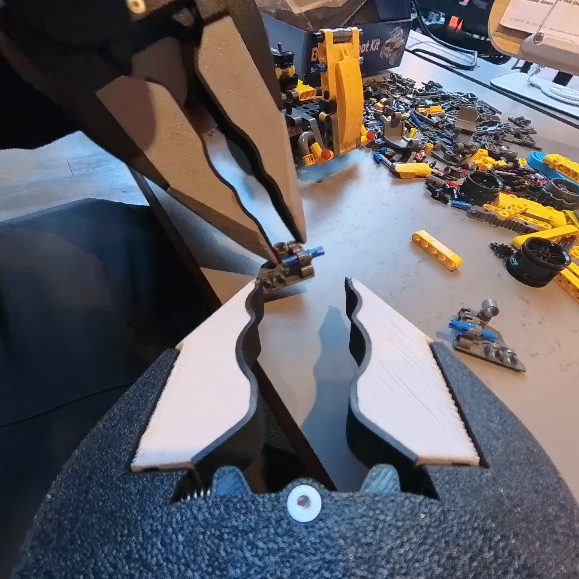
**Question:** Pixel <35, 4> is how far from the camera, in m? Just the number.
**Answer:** 0.118

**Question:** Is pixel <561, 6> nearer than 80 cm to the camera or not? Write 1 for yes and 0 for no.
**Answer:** 1

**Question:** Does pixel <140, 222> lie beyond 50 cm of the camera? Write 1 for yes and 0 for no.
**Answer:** 0

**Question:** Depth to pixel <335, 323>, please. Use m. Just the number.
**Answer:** 0.165

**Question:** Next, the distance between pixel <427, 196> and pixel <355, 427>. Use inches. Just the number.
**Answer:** 9.9

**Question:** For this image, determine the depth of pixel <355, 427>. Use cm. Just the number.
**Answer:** 7.0

